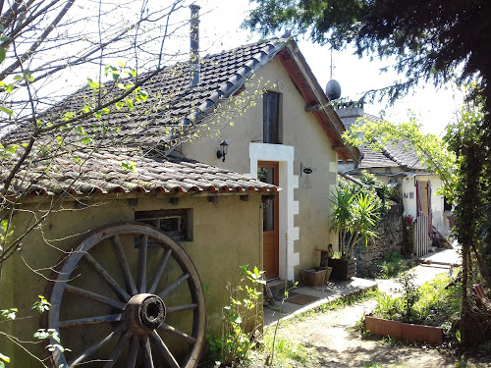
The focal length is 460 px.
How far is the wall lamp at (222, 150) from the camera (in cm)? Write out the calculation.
Edges: (224, 140), (220, 159)
Physical size ≈ 35.2 cm
Size in the image = sqrt((224 - 220)^2 + (159 - 140)^2) = 19 px
Depth = focal length * physical size / size in the image = 460 * 35.2 / 19 = 852.2 cm
